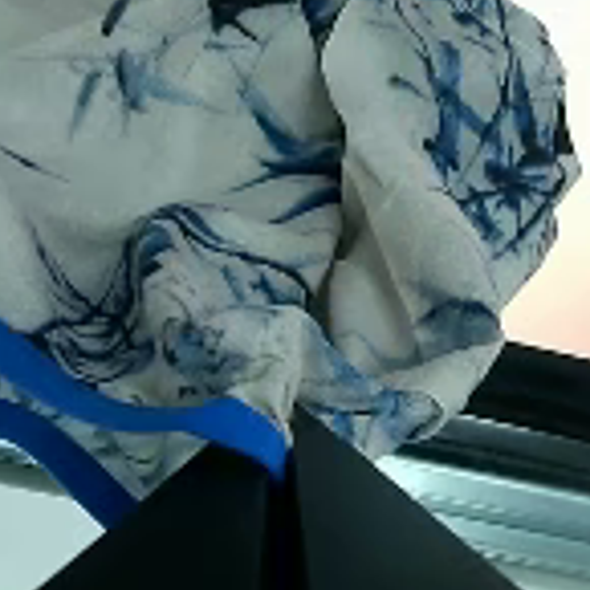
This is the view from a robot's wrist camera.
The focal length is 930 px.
What distance is the surface at (579, 225) from the camera at? [inches]
Answer: 14.1
does the surface at (535, 368) sit further than 27 inches away from the lens
Answer: no
The surface at (437, 482) — depth? [inches]
Answer: 15.6
The surface at (571, 543) is how far from the camera? [inches]
Answer: 16.1
